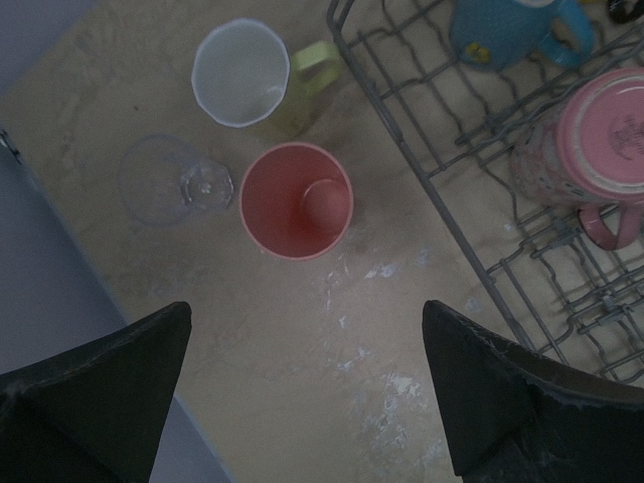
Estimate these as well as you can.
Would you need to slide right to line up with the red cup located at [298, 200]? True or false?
False.
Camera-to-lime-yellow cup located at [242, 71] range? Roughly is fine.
35 centimeters.
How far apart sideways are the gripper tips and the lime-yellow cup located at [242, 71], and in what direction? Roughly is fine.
Left: 7 centimeters.
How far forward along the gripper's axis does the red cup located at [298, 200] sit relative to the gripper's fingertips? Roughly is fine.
23 centimeters.
